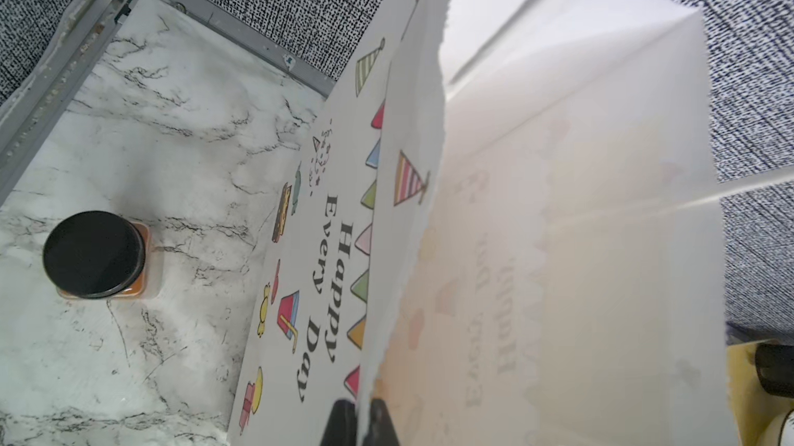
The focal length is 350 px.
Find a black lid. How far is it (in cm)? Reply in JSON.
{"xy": [96, 249], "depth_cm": 18.1}
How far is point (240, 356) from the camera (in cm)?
29.3
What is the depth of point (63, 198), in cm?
26.7
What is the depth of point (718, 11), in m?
0.25
